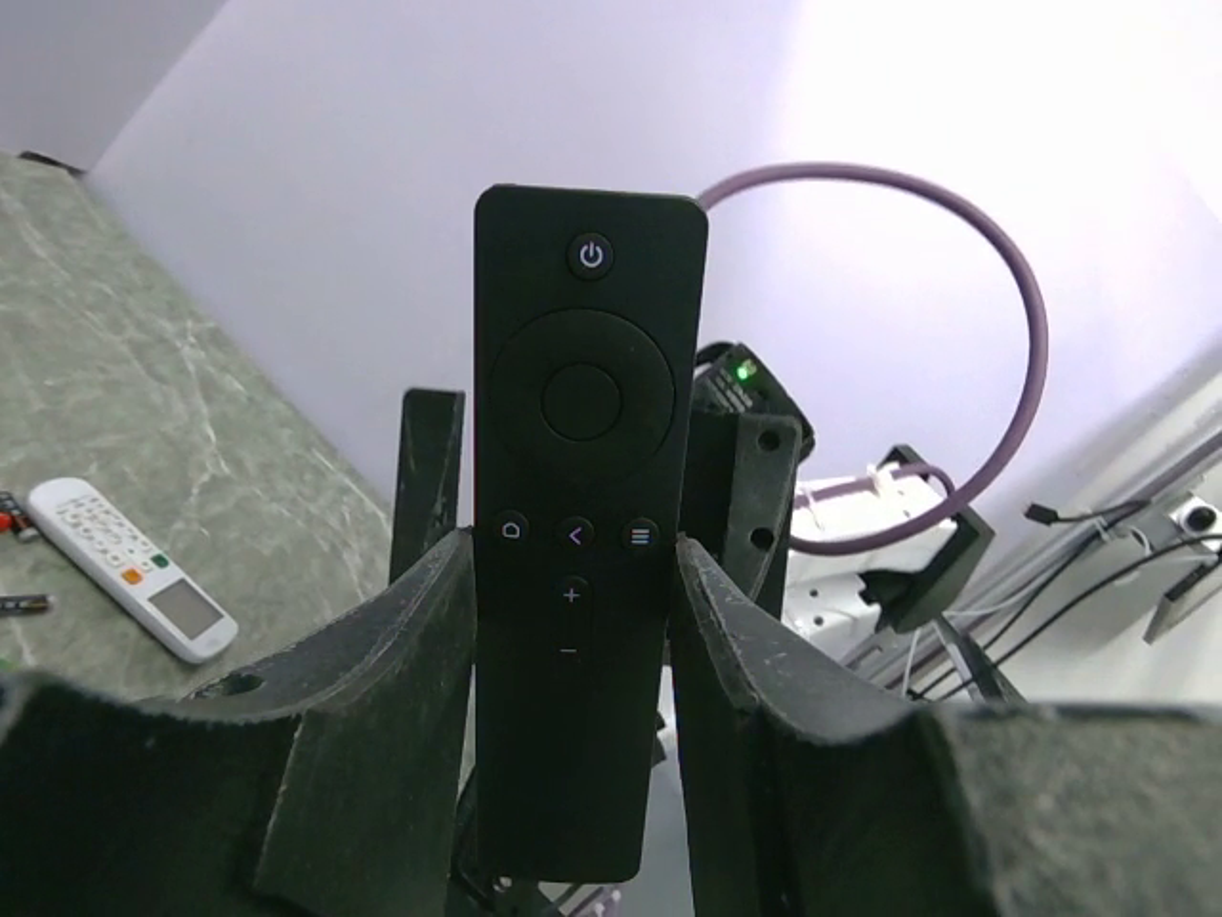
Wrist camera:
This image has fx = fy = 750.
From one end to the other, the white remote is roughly 145 mm.
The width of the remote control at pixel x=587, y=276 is 37 mm.
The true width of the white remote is 42 mm.
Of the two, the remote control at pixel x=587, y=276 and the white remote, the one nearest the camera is the remote control.
